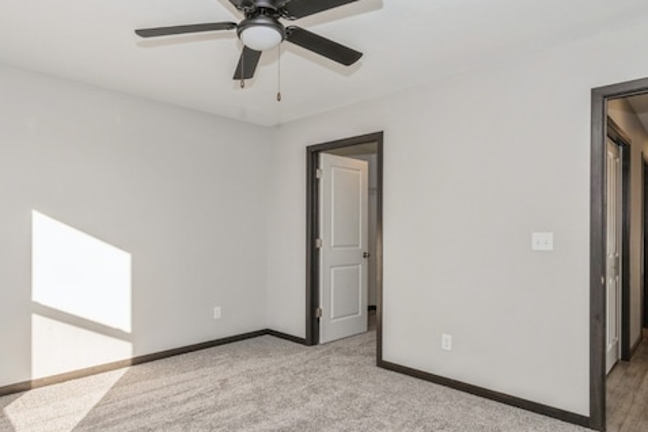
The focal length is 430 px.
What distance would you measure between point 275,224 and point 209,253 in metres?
0.86

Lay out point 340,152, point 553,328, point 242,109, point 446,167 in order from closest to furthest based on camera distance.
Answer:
1. point 553,328
2. point 446,167
3. point 242,109
4. point 340,152

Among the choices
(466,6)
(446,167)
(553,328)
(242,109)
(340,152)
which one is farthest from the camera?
(340,152)

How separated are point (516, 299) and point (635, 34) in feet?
5.62

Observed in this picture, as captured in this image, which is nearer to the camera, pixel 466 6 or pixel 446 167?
pixel 466 6

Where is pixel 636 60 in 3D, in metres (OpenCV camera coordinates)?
(1.77, -0.89, 2.68)

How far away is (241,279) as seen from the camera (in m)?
4.54

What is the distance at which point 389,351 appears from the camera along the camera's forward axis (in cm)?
370

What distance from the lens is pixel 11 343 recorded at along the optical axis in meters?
2.89

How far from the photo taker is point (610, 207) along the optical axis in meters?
3.90

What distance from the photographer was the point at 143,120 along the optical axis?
373 centimetres

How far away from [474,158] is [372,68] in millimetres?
993

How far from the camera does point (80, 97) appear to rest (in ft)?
10.9

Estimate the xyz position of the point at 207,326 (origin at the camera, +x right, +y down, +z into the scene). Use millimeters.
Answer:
(-1177, 1112, 4188)

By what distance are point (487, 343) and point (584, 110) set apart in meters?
1.65

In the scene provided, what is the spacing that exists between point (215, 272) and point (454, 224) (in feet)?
7.65

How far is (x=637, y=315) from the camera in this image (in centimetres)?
484

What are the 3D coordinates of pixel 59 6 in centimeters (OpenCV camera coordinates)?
(-141, -111, 220)

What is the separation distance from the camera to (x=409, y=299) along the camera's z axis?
3.61 m

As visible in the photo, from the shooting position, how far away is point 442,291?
342 centimetres

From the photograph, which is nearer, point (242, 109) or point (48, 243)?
point (48, 243)

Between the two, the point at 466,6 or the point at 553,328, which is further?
the point at 553,328

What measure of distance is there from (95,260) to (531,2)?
11.3 feet
